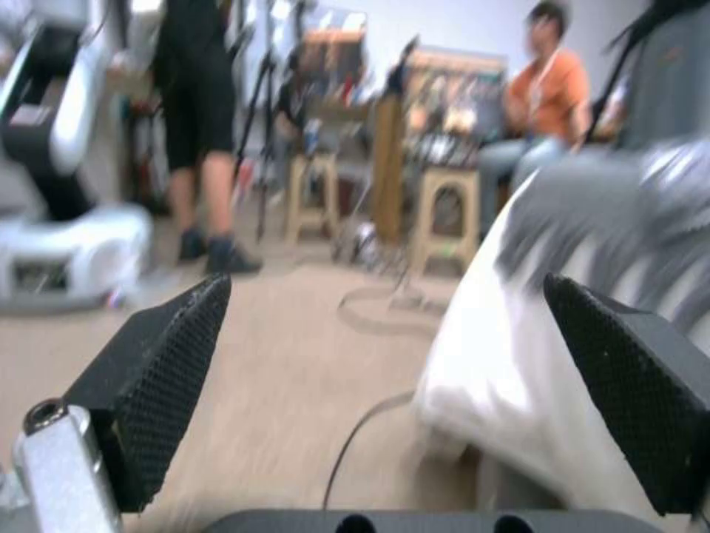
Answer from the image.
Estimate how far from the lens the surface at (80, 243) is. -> 1097 mm
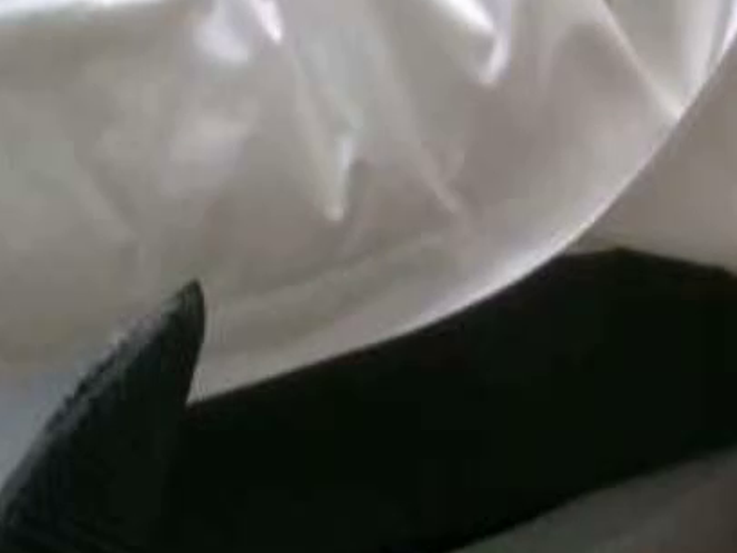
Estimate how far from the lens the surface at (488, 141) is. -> 416 mm
